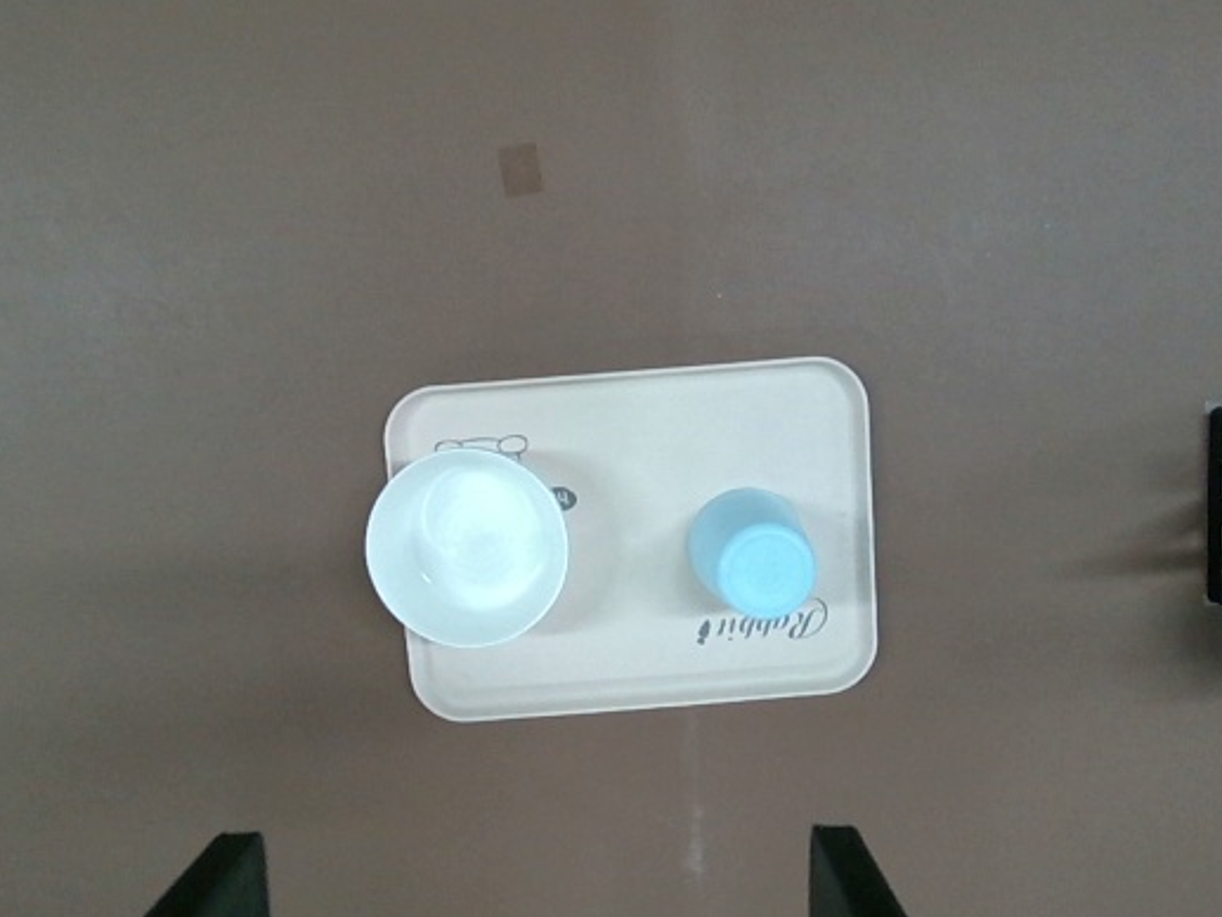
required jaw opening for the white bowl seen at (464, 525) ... 12 centimeters
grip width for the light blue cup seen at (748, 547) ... 7 centimeters
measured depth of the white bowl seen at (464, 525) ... 58 centimeters
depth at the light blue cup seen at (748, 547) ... 51 centimeters
